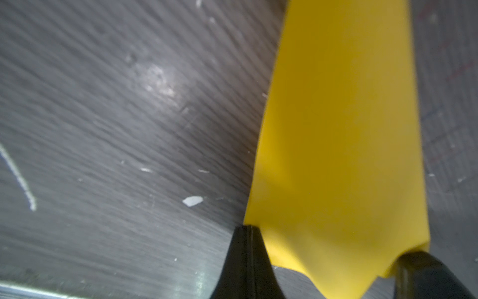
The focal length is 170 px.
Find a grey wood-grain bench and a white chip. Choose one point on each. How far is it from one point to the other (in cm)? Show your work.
Grey wood-grain bench: at (103, 116), depth ≈ 5.5 cm
White chip: at (192, 201), depth ≈ 8.0 cm
Gap across the image ≈ 4.1 cm
Depth gap = 8.0 − 5.5 = 2.5 cm
Distance = √(gap across the image² + depth gap²) = √(4.1² + 2.5²) = 4.8 cm
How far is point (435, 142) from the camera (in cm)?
7.0
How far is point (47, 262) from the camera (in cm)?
9.9
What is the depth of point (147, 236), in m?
0.092
